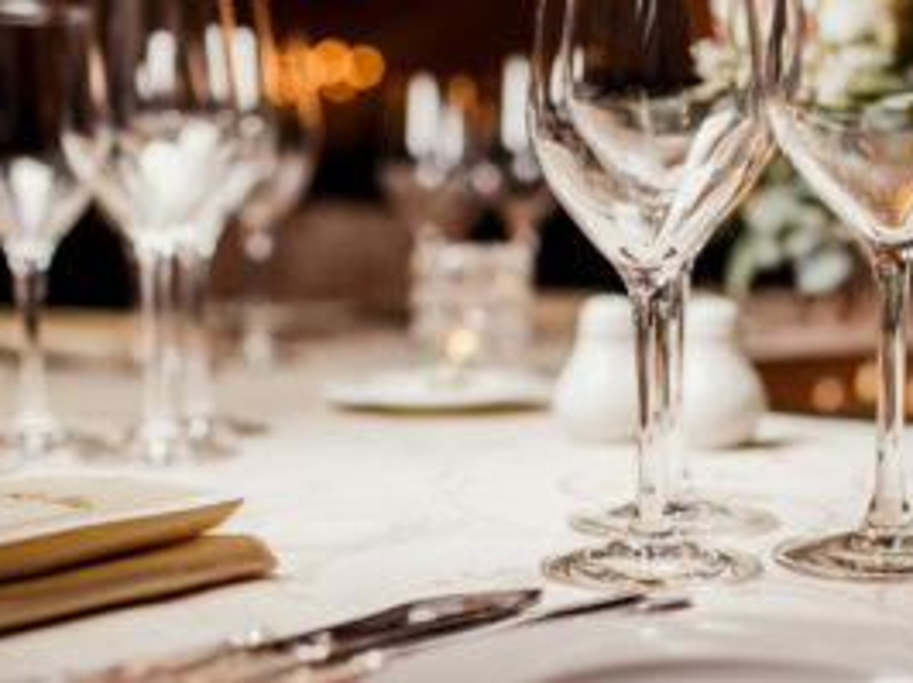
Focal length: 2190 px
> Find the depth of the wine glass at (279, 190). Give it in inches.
58.2 inches.
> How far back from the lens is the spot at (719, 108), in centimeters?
78.2 centimeters.
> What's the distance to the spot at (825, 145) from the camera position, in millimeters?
797 millimeters.
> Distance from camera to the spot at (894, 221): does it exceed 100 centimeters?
No.
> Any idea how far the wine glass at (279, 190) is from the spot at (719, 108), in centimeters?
74.4 centimeters.
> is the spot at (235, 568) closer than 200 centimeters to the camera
Yes.
